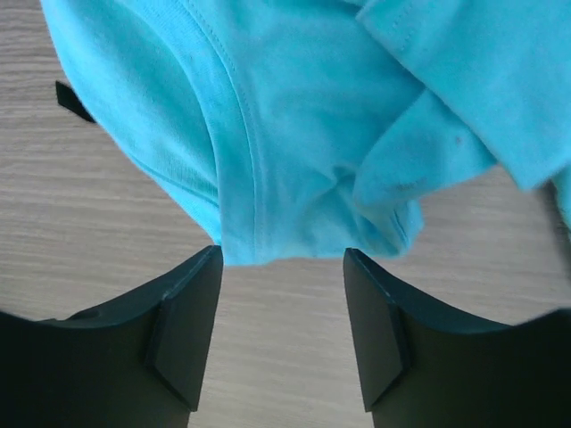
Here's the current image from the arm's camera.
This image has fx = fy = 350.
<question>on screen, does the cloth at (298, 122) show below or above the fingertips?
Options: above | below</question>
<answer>above</answer>
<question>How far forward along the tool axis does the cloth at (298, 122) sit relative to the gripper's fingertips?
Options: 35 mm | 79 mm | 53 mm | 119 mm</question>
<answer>35 mm</answer>
